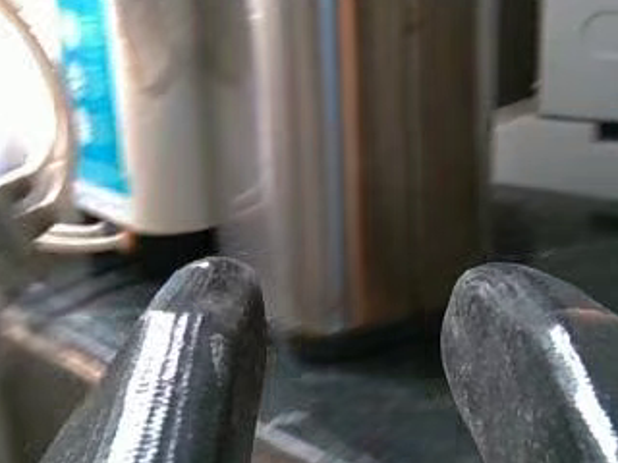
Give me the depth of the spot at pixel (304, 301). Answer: 32.5 cm
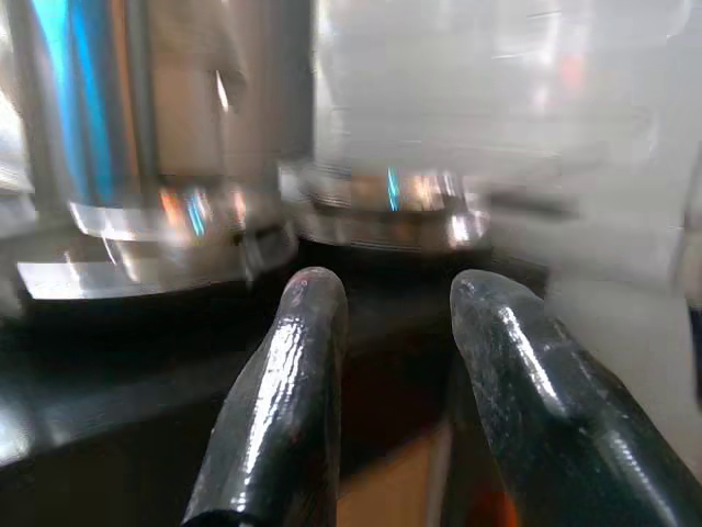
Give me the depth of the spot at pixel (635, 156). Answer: 34.8 cm
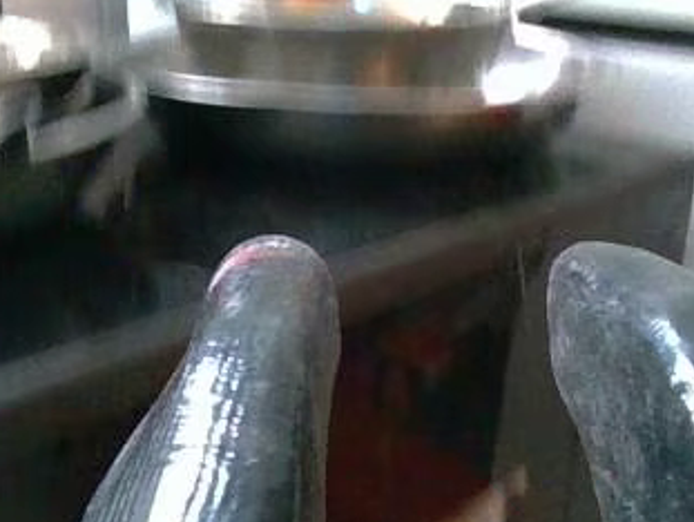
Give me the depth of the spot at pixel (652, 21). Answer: 40.0 cm
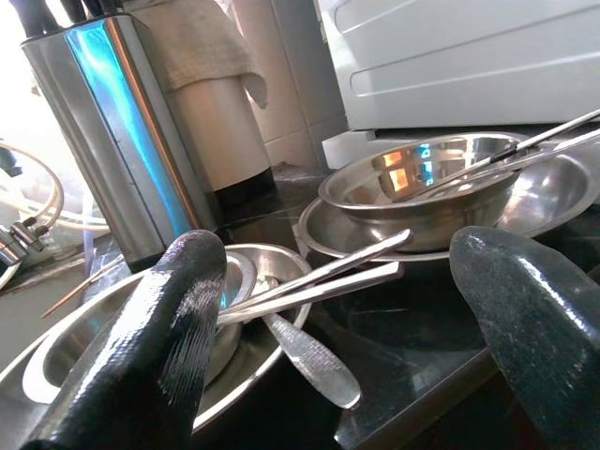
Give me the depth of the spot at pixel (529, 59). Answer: 31.2 cm
